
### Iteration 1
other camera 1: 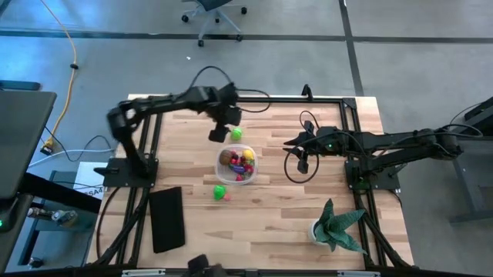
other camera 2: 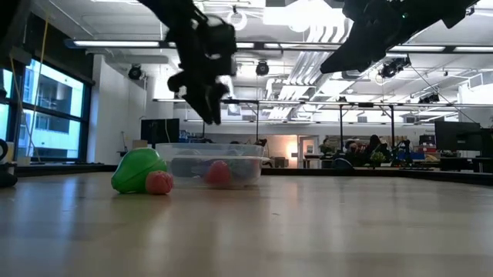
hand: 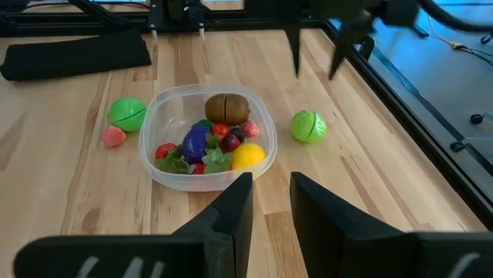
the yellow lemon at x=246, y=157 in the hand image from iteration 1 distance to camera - 30.2 cm

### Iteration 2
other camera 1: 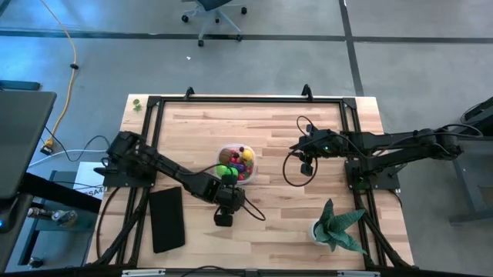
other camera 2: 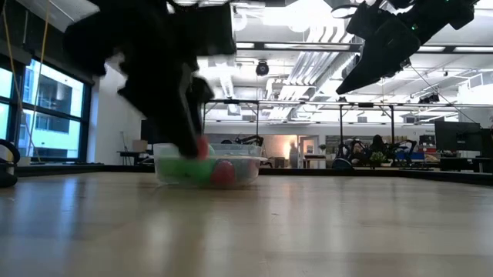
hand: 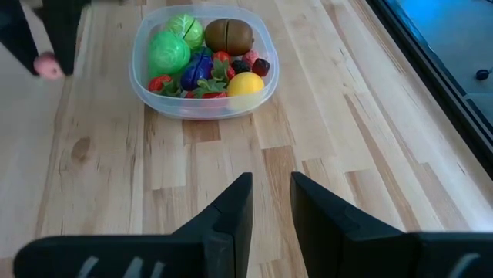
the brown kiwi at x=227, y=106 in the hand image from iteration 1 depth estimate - 35.8 cm
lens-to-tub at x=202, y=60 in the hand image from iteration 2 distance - 30.5 cm
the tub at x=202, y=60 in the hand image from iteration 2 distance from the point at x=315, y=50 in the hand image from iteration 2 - 19.1 cm
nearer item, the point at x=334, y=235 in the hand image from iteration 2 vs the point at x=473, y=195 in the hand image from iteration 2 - the point at x=334, y=235 in the hand image from iteration 2
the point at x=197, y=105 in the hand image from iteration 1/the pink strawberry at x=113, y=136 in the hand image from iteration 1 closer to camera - the pink strawberry at x=113, y=136 in the hand image from iteration 1
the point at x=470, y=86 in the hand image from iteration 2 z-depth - 187.3 cm
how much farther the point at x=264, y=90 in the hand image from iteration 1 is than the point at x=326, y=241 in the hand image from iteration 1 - 39.7 cm
